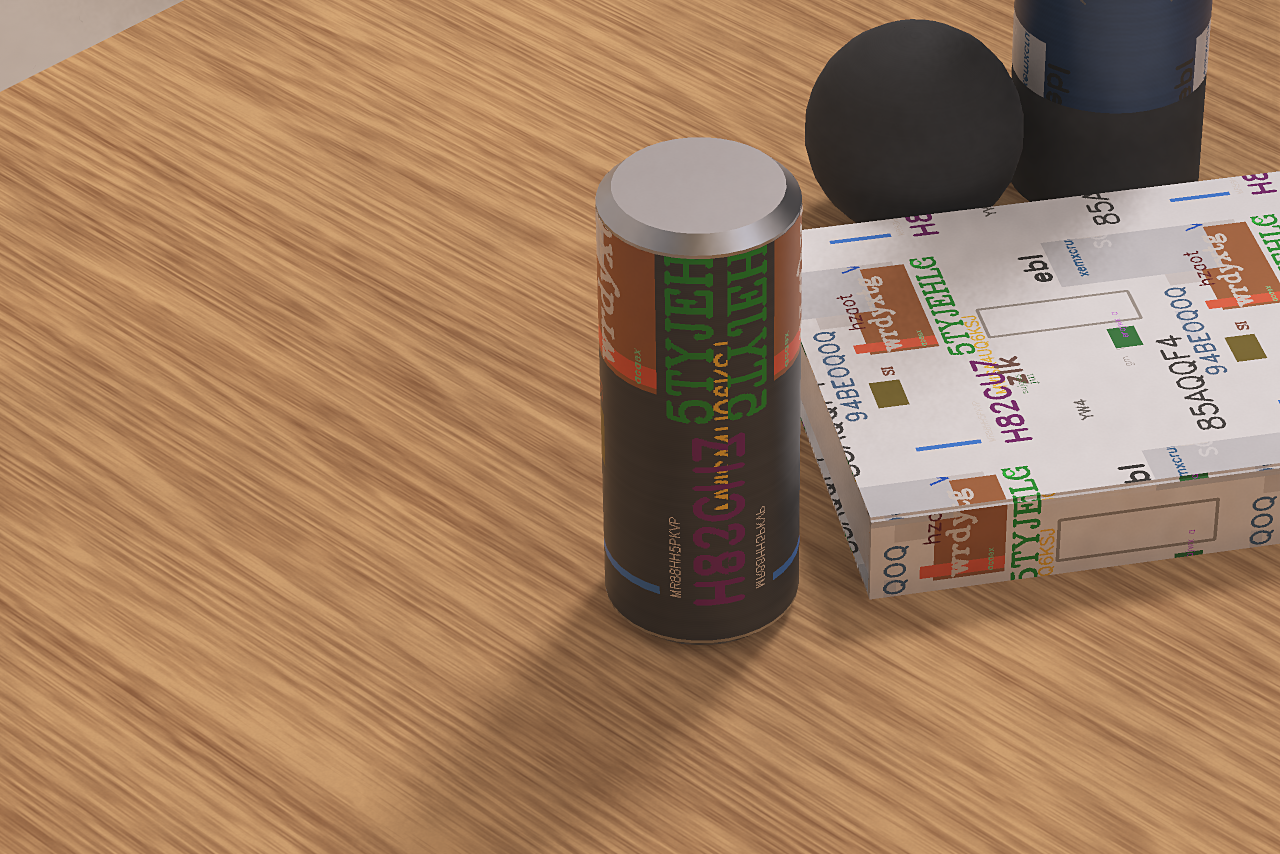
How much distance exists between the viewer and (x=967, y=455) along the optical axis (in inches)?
45.88

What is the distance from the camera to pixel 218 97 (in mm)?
1372

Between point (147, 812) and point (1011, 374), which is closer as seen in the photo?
point (147, 812)

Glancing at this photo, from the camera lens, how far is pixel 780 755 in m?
1.11

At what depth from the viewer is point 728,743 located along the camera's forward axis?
1.11 meters

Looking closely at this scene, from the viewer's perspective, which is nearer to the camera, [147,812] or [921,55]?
[147,812]

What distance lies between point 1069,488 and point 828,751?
0.346ft

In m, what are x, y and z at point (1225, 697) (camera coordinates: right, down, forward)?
(0.155, 0.072, 1.124)

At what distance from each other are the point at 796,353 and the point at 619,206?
6.6 centimetres

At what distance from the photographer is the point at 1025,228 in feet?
4.12

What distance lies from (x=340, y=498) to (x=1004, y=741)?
0.21 metres

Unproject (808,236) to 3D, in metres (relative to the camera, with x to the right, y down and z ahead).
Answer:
(0.050, -0.056, 1.253)

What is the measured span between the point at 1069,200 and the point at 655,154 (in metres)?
0.21

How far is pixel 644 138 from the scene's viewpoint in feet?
4.42

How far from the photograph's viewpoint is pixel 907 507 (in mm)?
1147

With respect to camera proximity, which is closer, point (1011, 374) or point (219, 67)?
point (1011, 374)

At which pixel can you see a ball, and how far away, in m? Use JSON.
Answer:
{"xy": [913, 123], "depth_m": 1.255}

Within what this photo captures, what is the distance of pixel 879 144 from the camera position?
1258mm
